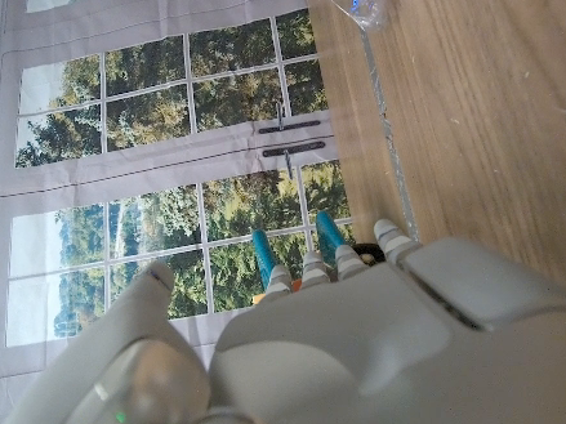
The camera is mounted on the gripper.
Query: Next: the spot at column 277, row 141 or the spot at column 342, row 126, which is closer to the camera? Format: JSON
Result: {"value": "spot at column 342, row 126"}
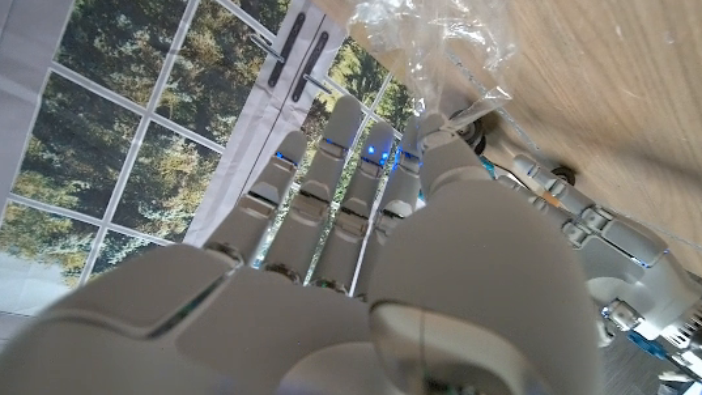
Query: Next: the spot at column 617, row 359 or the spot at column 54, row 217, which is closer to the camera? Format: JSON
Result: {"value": "spot at column 54, row 217"}
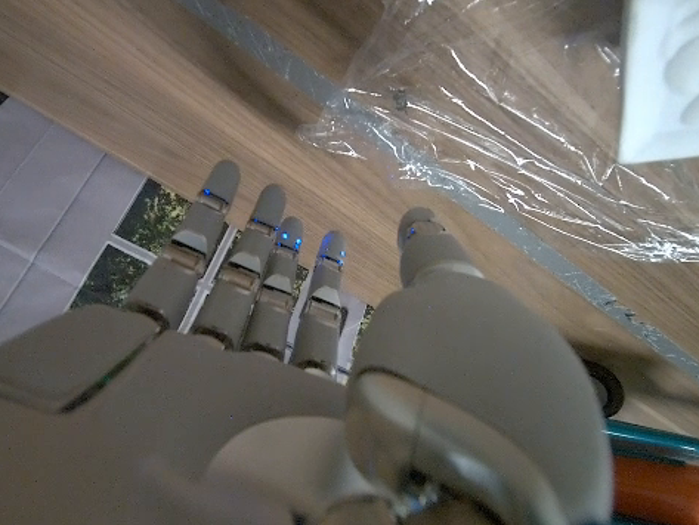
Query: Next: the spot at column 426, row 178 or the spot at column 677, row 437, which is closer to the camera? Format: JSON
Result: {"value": "spot at column 426, row 178"}
